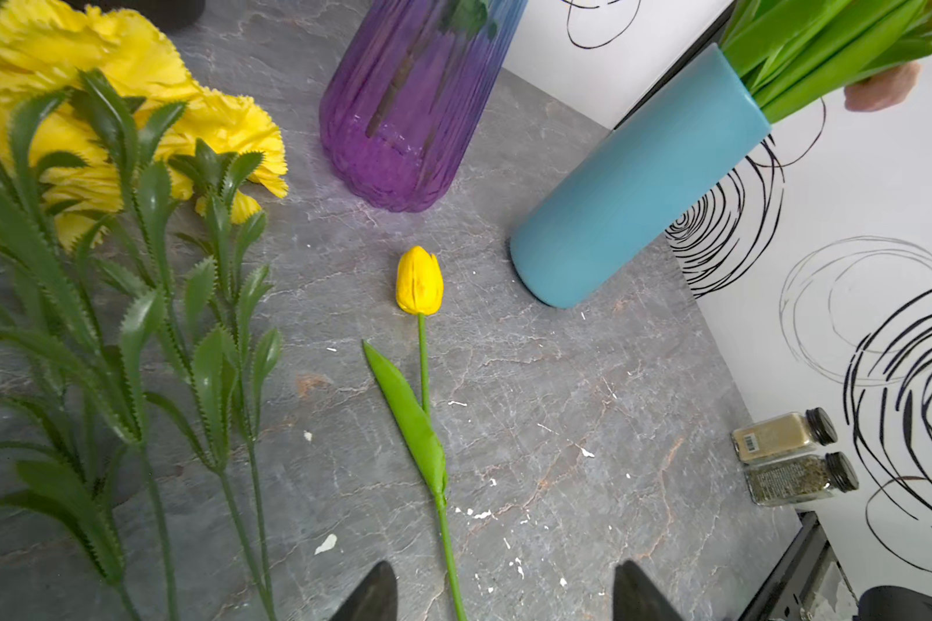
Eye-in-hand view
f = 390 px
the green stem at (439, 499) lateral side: left
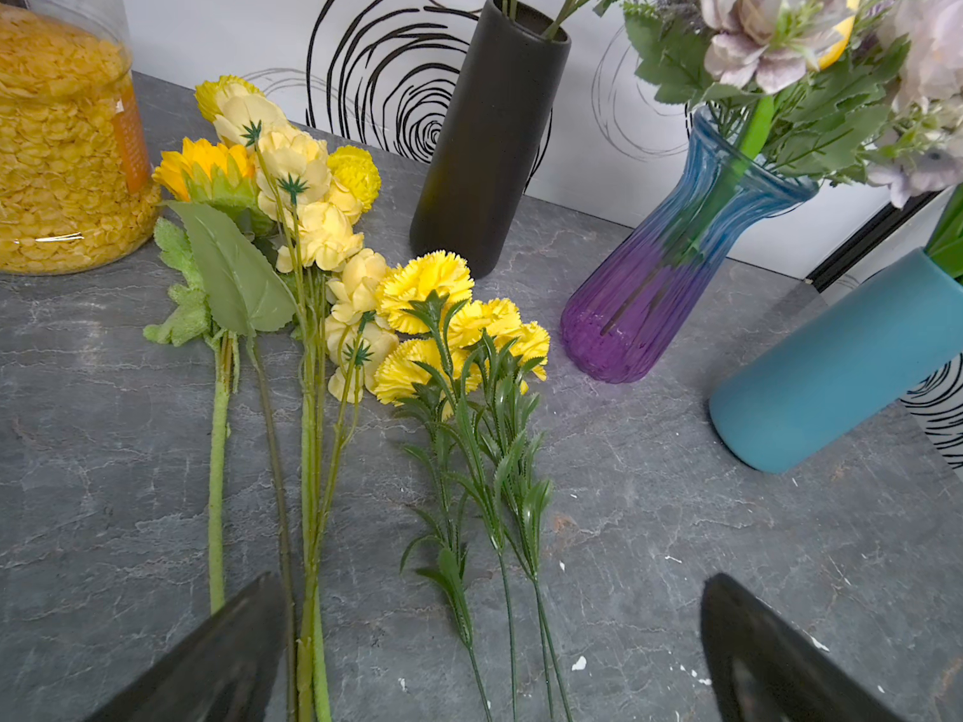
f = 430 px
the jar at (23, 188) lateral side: left
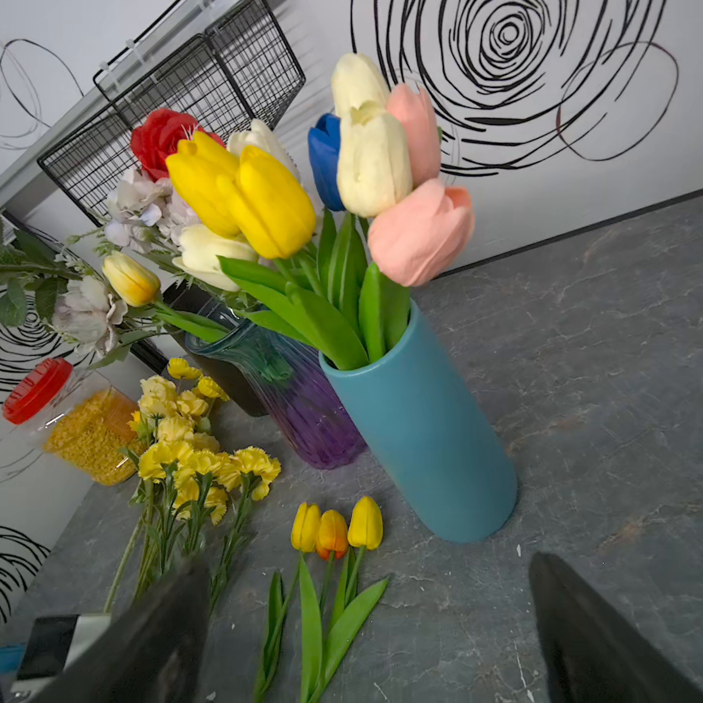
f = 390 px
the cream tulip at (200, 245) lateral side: left
